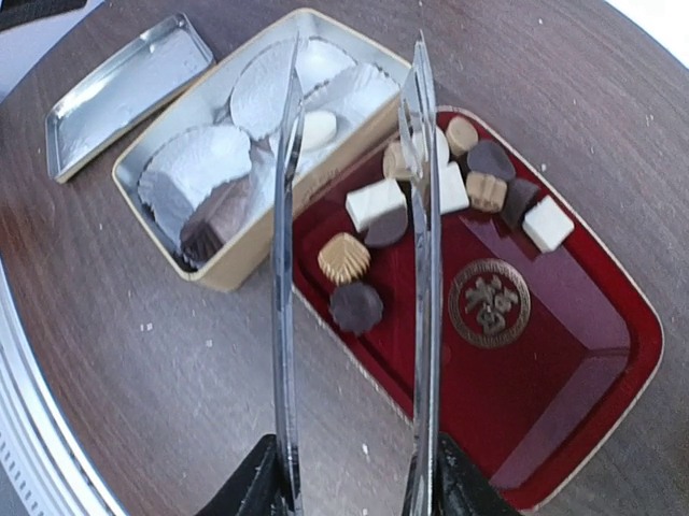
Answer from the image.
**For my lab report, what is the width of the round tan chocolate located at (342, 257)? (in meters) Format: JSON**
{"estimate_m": 0.027}

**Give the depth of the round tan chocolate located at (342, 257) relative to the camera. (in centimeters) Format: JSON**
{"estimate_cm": 21.3}

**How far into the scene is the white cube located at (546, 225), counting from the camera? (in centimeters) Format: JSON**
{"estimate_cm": 20.7}

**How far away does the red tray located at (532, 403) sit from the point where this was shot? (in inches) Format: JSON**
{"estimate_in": 7.8}

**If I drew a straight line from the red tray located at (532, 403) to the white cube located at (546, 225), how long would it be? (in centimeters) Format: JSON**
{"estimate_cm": 11.3}

